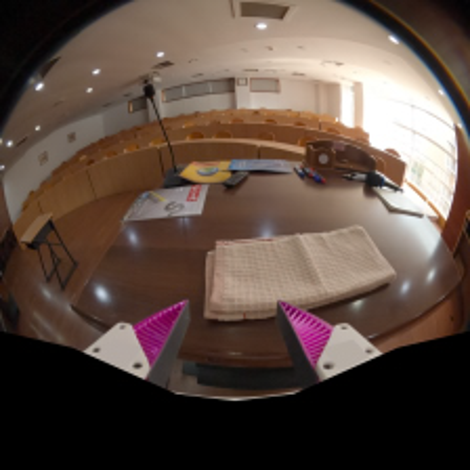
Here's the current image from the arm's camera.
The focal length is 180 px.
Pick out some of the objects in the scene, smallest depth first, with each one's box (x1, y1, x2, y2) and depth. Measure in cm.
1. beige folded towel: [204, 227, 397, 321]; 30.5 cm
2. white magazine: [124, 185, 208, 222]; 57.7 cm
3. black microphone: [365, 172, 403, 191]; 62.5 cm
4. black remote control: [222, 172, 250, 189]; 67.0 cm
5. black microphone: [143, 80, 189, 187]; 69.2 cm
6. pen: [300, 164, 311, 176]; 72.9 cm
7. yellow book: [178, 162, 231, 183]; 77.9 cm
8. blue booklet: [229, 159, 292, 172]; 82.0 cm

